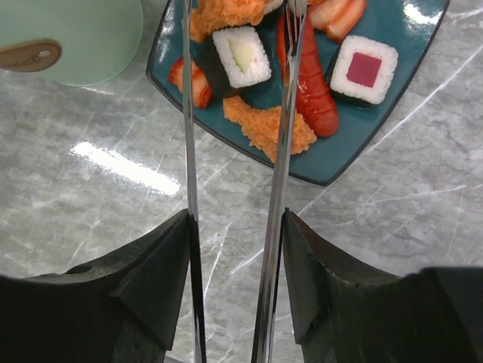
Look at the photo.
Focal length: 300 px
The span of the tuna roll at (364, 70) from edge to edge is 4.4 centimetres.
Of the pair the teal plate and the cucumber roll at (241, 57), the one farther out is the teal plate.
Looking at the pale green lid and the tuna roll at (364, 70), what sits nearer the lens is the pale green lid.
